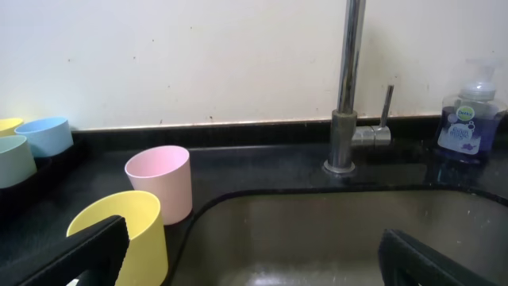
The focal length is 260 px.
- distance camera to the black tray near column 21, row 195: 37.5 centimeters
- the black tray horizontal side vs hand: left
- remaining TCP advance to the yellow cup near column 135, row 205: 13.0 centimeters
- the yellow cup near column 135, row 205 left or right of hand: left
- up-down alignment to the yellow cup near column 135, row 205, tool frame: down: 10.7 centimeters
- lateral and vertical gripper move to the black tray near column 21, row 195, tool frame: left: 34.0 centimeters, then down: 16.8 centimeters
